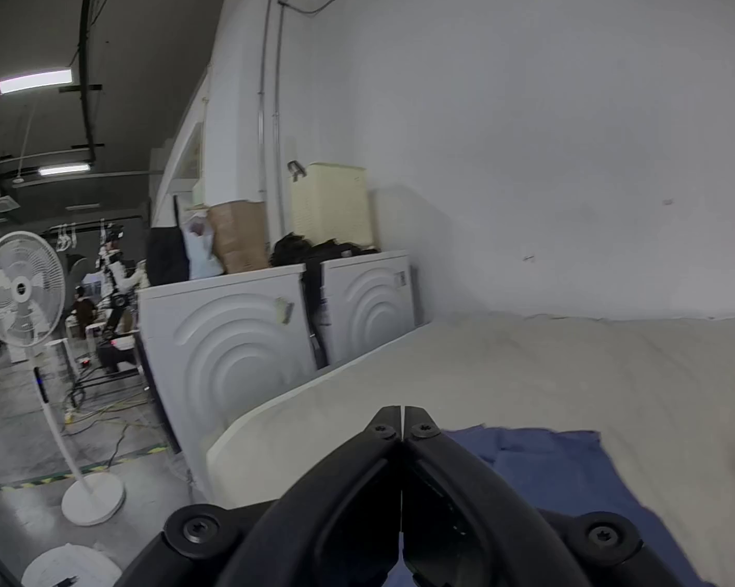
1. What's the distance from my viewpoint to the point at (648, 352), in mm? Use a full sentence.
Seen from the camera, the point at (648, 352) lies at a depth of 552mm.
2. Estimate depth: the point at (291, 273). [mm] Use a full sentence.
The distance from the camera to the point at (291, 273) is 1010mm.
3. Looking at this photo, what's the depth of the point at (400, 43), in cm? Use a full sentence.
The point at (400, 43) has a depth from the camera of 139.1cm.
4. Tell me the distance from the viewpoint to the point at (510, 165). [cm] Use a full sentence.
Relative to the camera, the point at (510, 165) sits at a depth of 114.7cm.
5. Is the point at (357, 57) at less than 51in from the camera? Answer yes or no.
no
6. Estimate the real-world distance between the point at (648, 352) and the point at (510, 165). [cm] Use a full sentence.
distance from the point at (648, 352) to the point at (510, 165) is roughly 97.6cm
